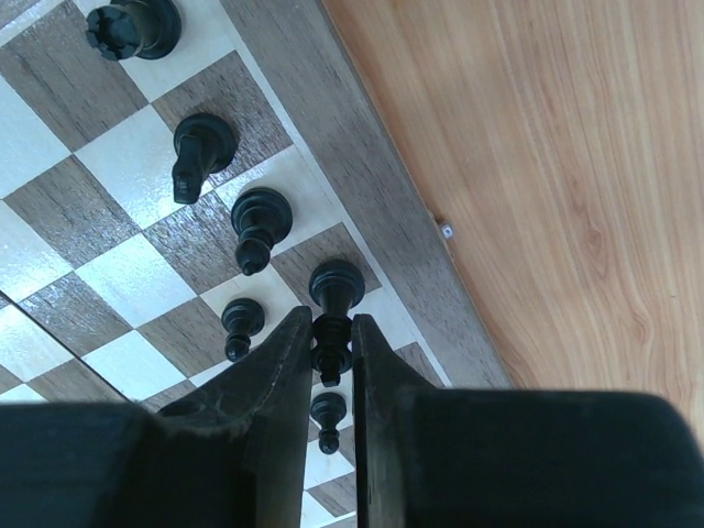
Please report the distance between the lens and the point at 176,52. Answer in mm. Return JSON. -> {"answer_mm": 128}
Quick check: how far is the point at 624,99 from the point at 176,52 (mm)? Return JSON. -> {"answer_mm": 150}
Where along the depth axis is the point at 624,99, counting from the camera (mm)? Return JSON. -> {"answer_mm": 166}
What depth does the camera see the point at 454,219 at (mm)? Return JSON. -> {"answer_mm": 189}
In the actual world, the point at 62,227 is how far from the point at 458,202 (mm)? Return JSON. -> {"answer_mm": 141}
